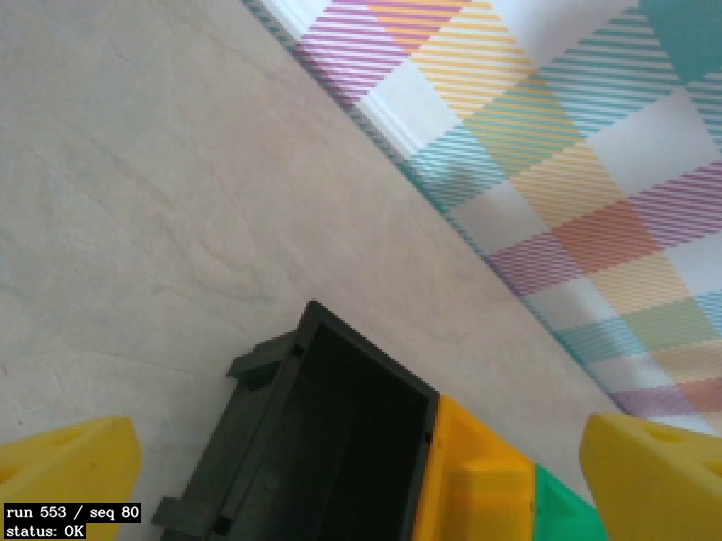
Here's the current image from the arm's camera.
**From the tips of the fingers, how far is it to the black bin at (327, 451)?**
25.2 centimeters

